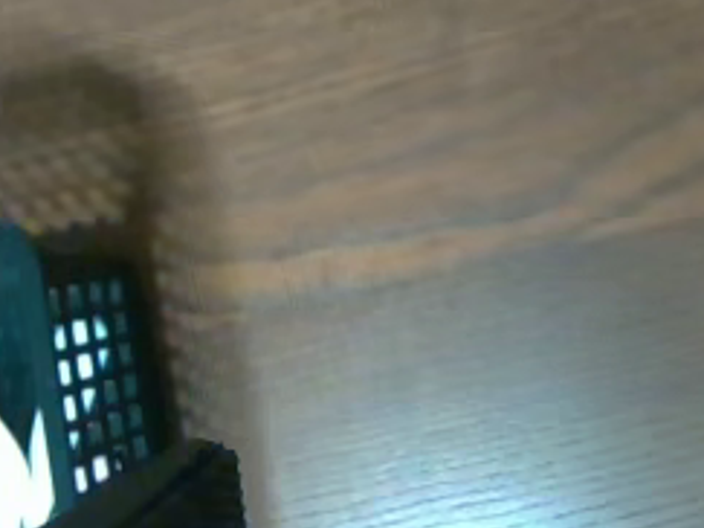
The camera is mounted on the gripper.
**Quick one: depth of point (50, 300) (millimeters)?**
Point (50, 300) sits about 347 millimeters away.

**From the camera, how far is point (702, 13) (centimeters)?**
I'd say 33.9 centimeters.

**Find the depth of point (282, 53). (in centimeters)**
That's 39.5 centimeters.

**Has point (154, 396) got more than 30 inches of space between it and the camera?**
no

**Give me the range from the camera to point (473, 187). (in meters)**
Maybe 0.372 meters.

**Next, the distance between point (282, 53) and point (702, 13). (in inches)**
They're about 6.7 inches apart.

